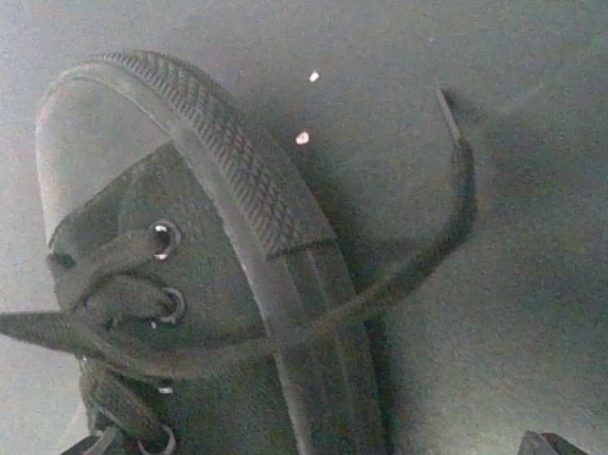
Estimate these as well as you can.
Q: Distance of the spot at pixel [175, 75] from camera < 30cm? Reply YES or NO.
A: YES
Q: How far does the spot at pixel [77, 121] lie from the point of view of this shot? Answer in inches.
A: approx. 6.3in
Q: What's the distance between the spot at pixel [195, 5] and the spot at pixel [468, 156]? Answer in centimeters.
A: approx. 12.1cm
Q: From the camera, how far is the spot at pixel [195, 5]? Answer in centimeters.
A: approx. 20.2cm
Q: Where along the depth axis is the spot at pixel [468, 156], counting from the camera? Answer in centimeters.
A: approx. 13.0cm
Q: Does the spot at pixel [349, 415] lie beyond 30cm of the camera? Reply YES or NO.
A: NO
